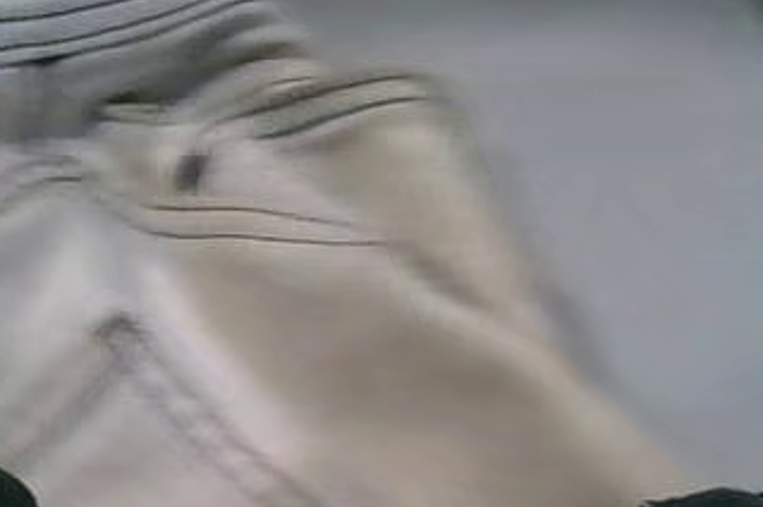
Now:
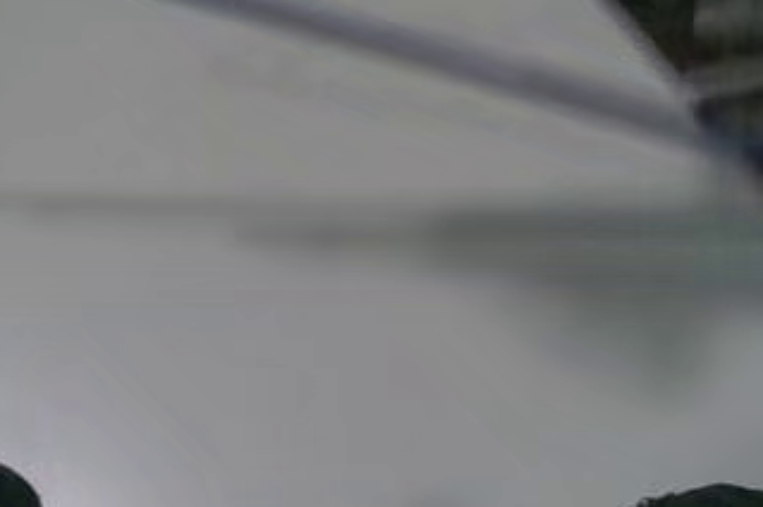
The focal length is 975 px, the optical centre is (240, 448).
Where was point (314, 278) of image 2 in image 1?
hidden
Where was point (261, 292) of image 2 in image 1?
hidden
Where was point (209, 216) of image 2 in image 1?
out of view
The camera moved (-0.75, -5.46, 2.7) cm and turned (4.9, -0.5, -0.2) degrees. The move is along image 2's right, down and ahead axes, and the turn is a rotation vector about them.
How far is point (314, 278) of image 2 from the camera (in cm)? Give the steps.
Same point in image 1: hidden, so can't triangulate
Depth ≈ 29.3 cm
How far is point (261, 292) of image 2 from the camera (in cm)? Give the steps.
Same point in image 1: hidden, so can't triangulate
Depth ≈ 29.4 cm
